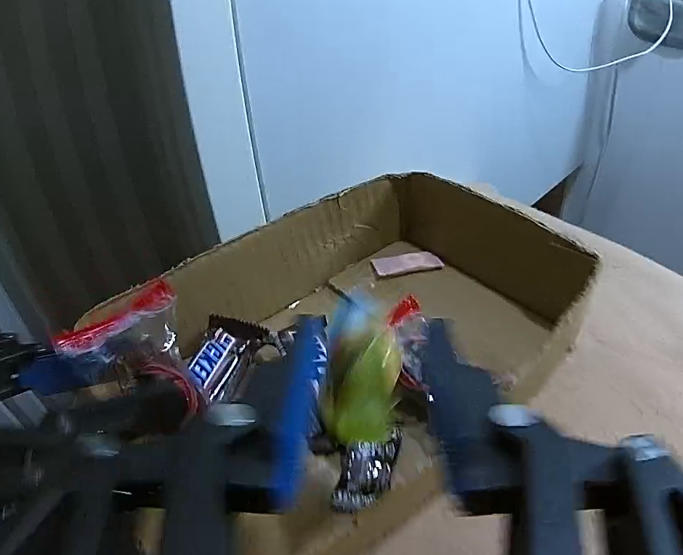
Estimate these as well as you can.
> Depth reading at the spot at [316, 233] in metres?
0.303
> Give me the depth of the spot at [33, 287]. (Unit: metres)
0.344
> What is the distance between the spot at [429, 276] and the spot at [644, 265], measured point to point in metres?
0.180
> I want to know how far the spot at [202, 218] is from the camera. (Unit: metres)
0.302
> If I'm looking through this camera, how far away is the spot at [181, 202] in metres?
0.342
